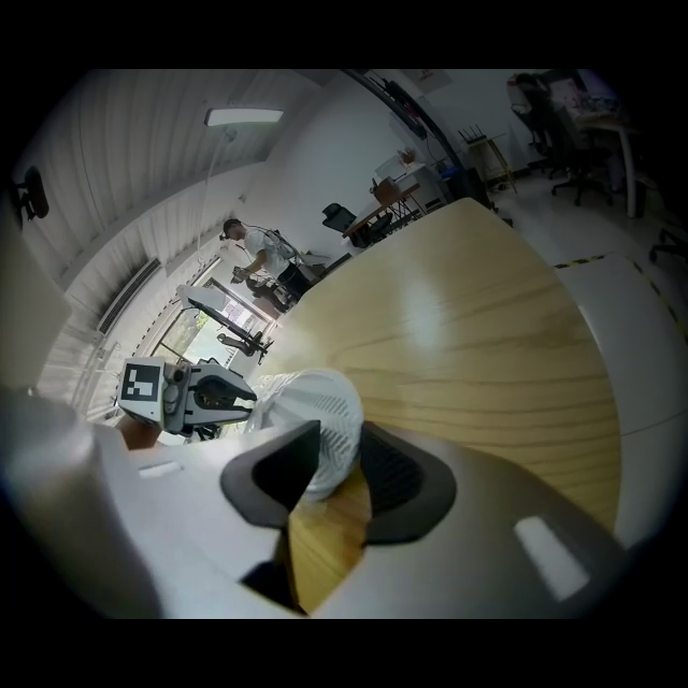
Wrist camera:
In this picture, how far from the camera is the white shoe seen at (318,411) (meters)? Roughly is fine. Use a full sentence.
From the lens, the white shoe seen at (318,411) is about 0.12 m away.
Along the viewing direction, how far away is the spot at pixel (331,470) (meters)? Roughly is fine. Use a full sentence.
The distance between the lens and the spot at pixel (331,470) is 0.09 m.
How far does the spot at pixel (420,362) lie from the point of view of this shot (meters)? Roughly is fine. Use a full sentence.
The z-distance from the camera to the spot at pixel (420,362) is 0.13 m.
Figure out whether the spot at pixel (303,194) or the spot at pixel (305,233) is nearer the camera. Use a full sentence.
For the spot at pixel (305,233) versus the spot at pixel (303,194), closer to the camera is the spot at pixel (303,194).
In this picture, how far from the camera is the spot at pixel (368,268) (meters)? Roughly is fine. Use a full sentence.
Relative to the camera, the spot at pixel (368,268) sits at a depth of 0.33 m.
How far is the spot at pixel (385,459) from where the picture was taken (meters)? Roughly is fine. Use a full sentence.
Judging by eye, the spot at pixel (385,459) is 0.07 m from the camera.
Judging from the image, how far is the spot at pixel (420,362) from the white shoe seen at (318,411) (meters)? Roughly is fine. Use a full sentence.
A string stretched from the spot at pixel (420,362) to the white shoe seen at (318,411) would measure 0.09 m.
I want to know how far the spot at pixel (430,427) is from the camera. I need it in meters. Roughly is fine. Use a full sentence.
The estimated depth of the spot at pixel (430,427) from the camera is 0.09 m.
